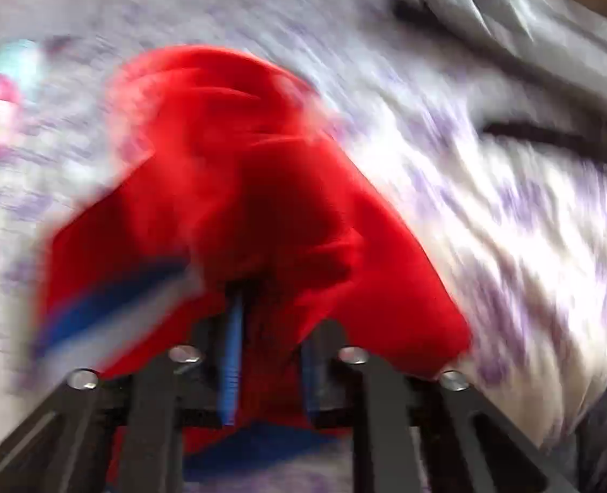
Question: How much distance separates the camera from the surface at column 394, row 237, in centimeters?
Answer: Around 13.0 cm.

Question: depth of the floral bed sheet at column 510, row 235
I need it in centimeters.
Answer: Around 16.7 cm.

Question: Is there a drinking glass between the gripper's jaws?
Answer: No, there is no drinking glass between the gripper's jaws.

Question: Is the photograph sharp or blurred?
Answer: The photograph is noticeably blurred, particularly away from the gripper.

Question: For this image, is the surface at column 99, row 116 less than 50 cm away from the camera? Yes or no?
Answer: Yes.

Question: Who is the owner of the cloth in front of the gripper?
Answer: The photo cannot show that.

